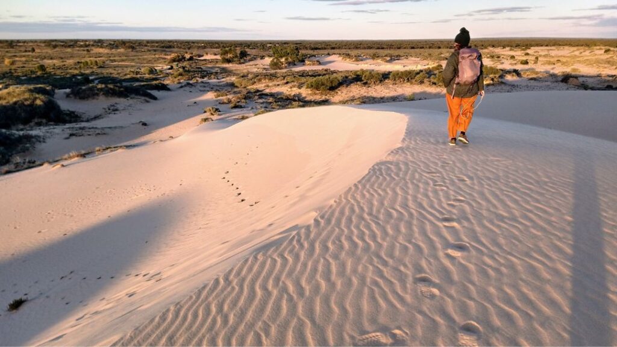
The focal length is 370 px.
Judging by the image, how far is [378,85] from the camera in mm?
27344

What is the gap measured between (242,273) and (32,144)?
56.4 feet

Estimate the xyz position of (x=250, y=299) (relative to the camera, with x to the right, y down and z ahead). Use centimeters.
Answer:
(-46, 101, 297)

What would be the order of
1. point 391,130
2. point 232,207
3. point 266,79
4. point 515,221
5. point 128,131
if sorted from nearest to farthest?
point 515,221 → point 232,207 → point 391,130 → point 128,131 → point 266,79

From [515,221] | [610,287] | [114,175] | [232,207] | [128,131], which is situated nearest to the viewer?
[610,287]

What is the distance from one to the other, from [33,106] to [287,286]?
23.1 metres

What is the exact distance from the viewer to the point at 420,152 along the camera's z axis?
21.7 ft

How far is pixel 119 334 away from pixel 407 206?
10.5 feet

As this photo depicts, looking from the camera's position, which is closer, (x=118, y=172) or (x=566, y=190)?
(x=566, y=190)

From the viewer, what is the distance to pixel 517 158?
6176 millimetres

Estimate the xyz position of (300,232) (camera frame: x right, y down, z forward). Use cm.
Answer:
(-8, 65, 410)

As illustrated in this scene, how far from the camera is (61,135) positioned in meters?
17.9

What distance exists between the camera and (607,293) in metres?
2.75

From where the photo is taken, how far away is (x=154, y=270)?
5.21 m

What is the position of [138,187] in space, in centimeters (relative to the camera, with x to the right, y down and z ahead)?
(-473, 39, 1032)

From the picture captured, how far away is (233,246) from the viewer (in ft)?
15.1

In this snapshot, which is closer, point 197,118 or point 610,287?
point 610,287

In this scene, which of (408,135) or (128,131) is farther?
(128,131)

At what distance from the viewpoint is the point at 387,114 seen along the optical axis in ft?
37.9

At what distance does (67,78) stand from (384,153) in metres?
38.0

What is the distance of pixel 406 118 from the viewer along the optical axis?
33.4 ft

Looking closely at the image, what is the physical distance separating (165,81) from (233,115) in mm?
18084

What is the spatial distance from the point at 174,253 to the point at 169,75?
1479 inches
